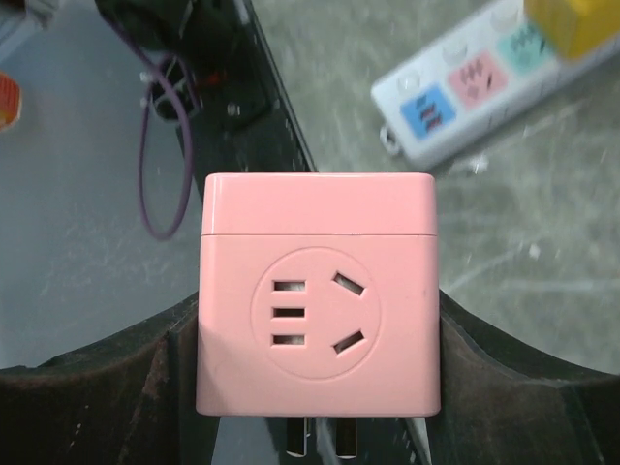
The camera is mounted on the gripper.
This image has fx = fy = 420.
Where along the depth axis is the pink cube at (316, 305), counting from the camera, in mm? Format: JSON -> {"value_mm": 96}
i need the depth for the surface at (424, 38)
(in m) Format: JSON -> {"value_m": 0.362}
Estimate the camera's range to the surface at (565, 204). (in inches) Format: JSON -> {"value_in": 11.4}
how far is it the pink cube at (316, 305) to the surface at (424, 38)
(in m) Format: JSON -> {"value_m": 0.341}
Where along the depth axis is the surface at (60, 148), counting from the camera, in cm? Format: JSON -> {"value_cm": 57.8}
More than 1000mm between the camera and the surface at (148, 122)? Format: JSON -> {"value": false}
